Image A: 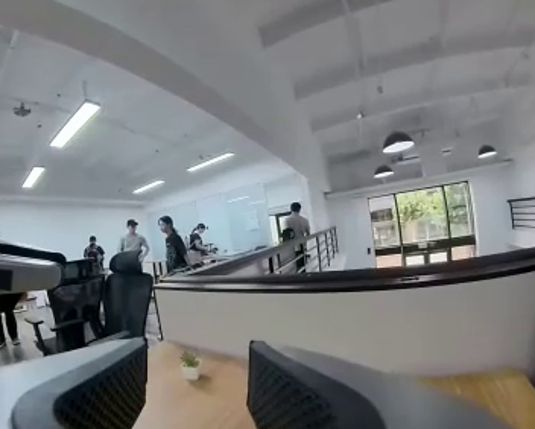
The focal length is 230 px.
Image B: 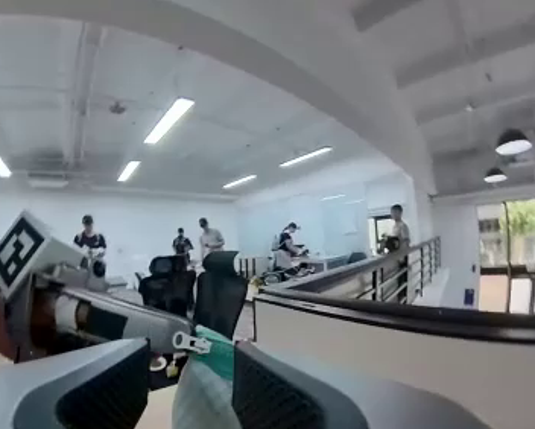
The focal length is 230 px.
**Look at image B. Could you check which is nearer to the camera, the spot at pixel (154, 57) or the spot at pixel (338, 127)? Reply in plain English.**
The spot at pixel (154, 57) is the nearer one.

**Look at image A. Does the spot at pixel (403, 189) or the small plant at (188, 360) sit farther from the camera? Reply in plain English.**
The spot at pixel (403, 189) is the farther one.

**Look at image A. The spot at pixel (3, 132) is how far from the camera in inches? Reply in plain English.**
89.7 inches or so.

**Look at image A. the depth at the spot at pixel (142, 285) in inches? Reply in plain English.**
49.9 inches or so.

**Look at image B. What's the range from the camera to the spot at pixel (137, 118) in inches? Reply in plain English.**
Estimated at 146.5 inches.

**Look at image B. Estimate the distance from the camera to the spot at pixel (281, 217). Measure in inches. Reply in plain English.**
251.1 inches.

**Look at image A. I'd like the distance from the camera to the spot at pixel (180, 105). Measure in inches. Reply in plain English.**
151.7 inches, roughly.

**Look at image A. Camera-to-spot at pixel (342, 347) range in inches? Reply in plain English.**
23.6 inches, roughly.

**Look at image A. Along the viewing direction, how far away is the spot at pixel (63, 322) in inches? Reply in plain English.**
I'd say 44.4 inches.

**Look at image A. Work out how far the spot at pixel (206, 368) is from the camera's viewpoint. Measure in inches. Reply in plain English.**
About 25.0 inches from the camera.

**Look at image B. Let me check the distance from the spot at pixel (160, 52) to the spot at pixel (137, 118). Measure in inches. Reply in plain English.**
The distance is about 67.2 inches.

